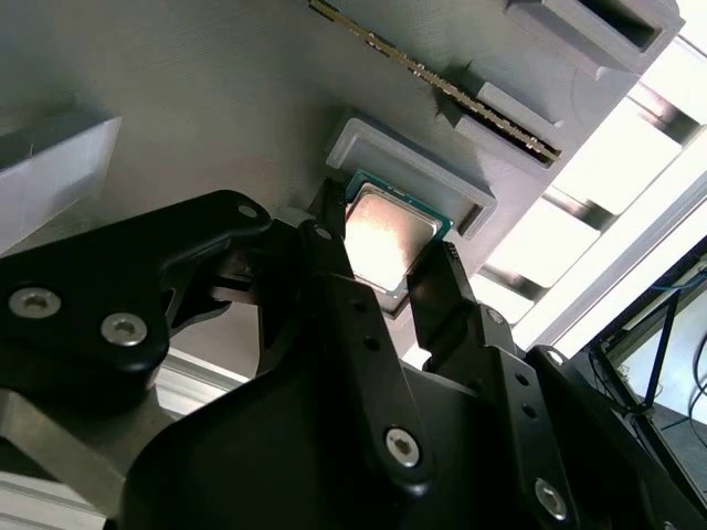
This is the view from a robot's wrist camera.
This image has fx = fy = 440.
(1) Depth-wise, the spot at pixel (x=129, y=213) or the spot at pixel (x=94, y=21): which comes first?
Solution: the spot at pixel (x=94, y=21)
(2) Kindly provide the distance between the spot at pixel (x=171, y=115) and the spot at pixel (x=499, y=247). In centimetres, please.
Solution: around 13.2 centimetres
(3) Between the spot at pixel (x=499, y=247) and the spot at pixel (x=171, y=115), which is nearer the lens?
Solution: the spot at pixel (x=171, y=115)
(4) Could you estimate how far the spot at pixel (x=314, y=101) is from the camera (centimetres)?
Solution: around 14.2 centimetres
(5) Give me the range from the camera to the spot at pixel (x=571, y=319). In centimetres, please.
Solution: around 19.6 centimetres
